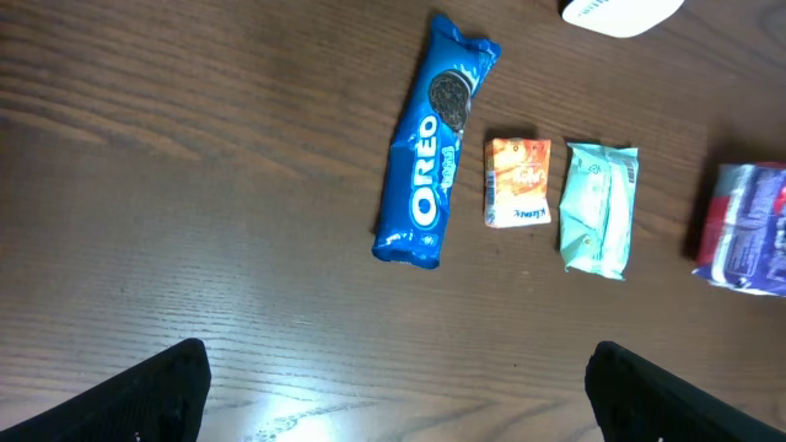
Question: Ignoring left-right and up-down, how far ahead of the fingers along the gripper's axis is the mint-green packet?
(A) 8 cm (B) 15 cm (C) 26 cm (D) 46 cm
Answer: C

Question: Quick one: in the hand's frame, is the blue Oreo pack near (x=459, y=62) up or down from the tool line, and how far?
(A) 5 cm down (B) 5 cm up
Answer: B

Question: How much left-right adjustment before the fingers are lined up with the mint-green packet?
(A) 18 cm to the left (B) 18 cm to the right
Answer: B

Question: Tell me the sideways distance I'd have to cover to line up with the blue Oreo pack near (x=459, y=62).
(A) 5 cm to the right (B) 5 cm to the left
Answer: A

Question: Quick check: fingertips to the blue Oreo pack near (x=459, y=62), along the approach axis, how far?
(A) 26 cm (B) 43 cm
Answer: A

